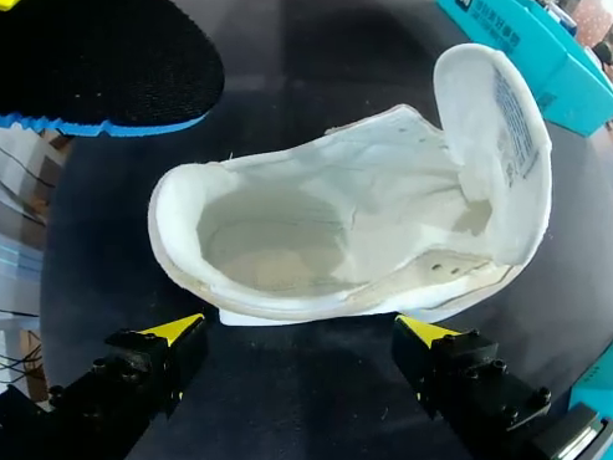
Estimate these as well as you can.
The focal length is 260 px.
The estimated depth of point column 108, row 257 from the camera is 192 mm.
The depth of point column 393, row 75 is 267 mm.
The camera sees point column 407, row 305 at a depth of 137 mm.
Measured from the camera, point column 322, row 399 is 169 mm away.
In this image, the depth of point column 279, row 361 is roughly 177 mm.
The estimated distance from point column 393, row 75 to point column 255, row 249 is 263 mm.
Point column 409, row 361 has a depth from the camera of 89 mm.
